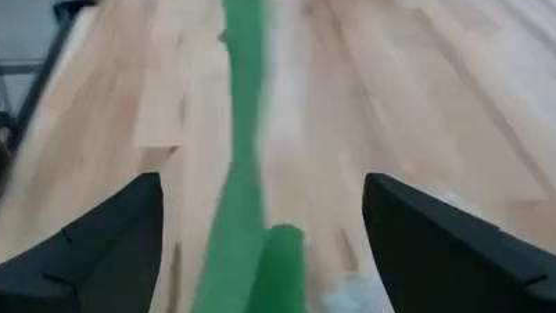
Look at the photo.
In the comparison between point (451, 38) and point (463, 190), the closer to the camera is point (463, 190).
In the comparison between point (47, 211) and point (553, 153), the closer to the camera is point (47, 211).
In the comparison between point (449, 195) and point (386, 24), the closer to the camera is point (449, 195).
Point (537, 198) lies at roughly thirty-five centimetres from the camera.
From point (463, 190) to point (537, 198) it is five centimetres.
